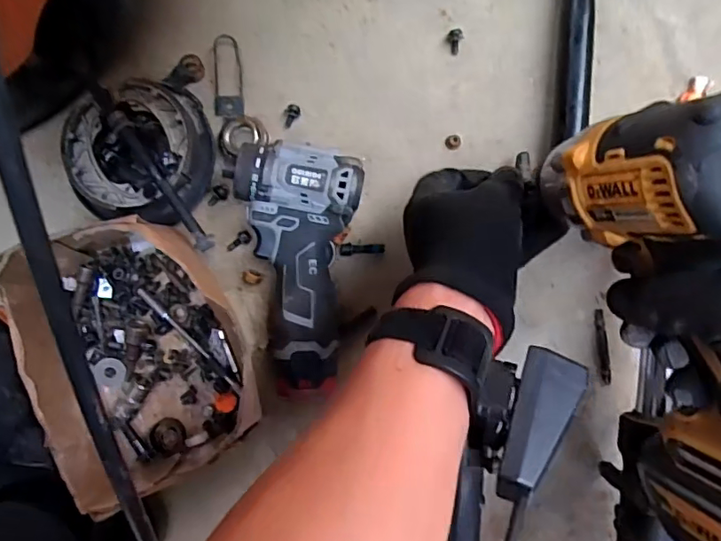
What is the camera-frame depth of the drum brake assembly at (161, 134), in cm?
46.4
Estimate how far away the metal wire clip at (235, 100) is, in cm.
49.0
